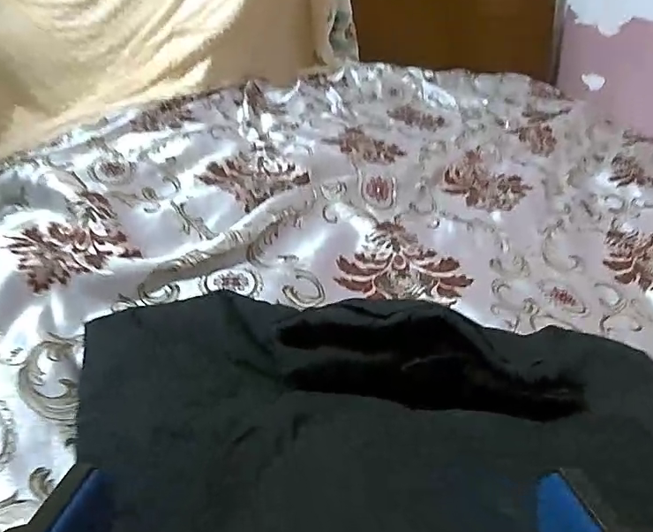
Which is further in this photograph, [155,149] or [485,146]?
[485,146]

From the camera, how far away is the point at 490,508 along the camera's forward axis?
25.8 cm

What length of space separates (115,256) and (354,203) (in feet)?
1.055

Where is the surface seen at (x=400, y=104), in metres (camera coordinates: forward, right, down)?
(1.278, 0.177, -0.393)

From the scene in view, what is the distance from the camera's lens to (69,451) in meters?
0.333

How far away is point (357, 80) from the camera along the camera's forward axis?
4.495 ft

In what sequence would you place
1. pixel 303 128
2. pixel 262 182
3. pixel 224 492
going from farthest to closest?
pixel 303 128 > pixel 262 182 > pixel 224 492

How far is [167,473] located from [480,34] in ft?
5.455

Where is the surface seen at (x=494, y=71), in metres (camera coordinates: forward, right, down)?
(1.644, 0.544, -0.644)

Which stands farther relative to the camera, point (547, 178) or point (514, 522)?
point (547, 178)

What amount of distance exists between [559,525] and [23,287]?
0.487 metres

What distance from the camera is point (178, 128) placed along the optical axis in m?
0.864

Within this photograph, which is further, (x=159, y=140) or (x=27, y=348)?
(x=159, y=140)

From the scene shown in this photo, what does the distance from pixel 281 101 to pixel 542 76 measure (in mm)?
1001

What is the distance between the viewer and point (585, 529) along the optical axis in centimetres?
8.3

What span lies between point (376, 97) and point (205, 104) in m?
0.483

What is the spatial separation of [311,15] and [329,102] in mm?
414

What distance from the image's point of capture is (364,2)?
58.68 inches

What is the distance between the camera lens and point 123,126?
82.8 centimetres

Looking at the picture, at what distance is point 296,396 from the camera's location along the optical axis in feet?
1.146

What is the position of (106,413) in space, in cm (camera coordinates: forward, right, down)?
(33.1, -14.6, 9.5)

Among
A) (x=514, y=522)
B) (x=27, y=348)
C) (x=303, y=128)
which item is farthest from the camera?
(x=303, y=128)

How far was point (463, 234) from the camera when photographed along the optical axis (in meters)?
0.698
